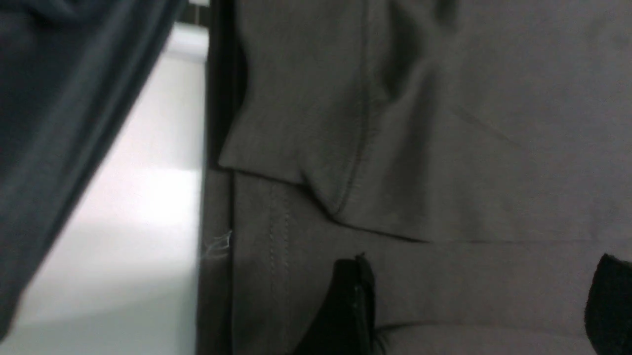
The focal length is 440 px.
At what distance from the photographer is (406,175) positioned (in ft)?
0.61

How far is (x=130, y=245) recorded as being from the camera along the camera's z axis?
138 millimetres

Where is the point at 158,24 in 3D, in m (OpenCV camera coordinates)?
(-0.049, -0.048, 0.137)

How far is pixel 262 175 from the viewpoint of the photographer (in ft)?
0.51

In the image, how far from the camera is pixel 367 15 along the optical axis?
18.1 cm

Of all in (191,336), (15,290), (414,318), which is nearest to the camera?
(15,290)

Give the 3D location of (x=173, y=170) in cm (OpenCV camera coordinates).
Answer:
(-4.7, -0.4, 14.6)

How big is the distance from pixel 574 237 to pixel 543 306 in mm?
43

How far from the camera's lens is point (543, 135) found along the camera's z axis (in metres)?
0.23

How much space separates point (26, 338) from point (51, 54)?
7.7 centimetres

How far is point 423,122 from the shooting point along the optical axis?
0.19 meters

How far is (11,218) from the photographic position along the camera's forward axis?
0.11 meters

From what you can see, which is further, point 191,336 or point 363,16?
point 363,16

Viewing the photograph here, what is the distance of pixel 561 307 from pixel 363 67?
0.16 metres

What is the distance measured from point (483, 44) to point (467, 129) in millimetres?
46

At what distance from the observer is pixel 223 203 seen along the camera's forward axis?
0.501ft

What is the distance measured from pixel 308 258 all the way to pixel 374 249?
0.03 metres

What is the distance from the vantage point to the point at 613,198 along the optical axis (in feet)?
0.85

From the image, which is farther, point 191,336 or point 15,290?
point 191,336

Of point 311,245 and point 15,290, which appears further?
point 311,245

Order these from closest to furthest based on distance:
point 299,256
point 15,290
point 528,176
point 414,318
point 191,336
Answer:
point 15,290 < point 191,336 < point 299,256 < point 414,318 < point 528,176

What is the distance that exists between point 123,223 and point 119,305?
0.03 m

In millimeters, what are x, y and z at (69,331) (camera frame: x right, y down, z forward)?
(-71, 43, 128)
